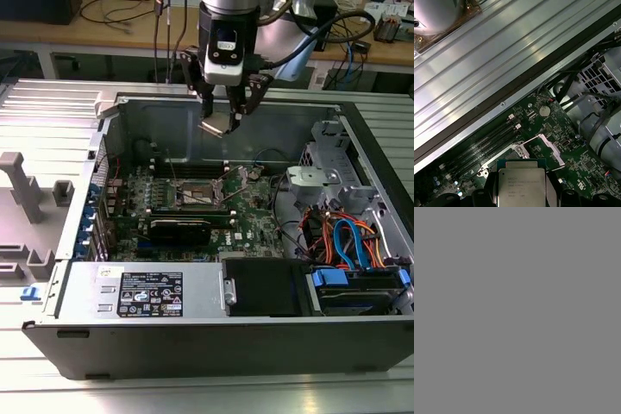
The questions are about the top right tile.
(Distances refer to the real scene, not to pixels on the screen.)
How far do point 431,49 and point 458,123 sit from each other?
0.858ft

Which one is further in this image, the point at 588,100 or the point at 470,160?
the point at 588,100

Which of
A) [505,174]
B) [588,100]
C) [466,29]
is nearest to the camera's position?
[505,174]

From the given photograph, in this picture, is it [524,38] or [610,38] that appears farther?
[524,38]

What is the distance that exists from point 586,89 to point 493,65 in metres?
0.186

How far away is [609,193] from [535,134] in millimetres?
164

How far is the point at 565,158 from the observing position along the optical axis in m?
0.306

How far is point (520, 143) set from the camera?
0.306 m

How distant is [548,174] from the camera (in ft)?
0.479

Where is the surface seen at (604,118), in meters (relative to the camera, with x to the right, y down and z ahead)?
(0.120, 0.021, 0.242)

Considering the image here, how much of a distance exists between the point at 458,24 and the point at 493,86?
0.146m

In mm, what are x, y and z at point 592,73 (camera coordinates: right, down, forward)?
(121, -48, 283)

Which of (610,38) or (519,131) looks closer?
(610,38)

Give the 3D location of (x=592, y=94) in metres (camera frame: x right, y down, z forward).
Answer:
(0.135, -0.017, 0.315)

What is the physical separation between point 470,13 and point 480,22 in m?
0.024

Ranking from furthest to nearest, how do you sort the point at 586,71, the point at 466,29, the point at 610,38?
the point at 466,29 > the point at 586,71 > the point at 610,38

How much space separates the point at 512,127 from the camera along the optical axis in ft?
1.004

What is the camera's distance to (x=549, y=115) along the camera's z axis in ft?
1.025

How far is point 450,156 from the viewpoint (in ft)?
0.982

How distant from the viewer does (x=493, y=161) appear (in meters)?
0.300

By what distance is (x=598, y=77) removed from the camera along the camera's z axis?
0.276 m

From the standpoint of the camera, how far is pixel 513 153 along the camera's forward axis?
0.985 ft

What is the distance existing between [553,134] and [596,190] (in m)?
0.121
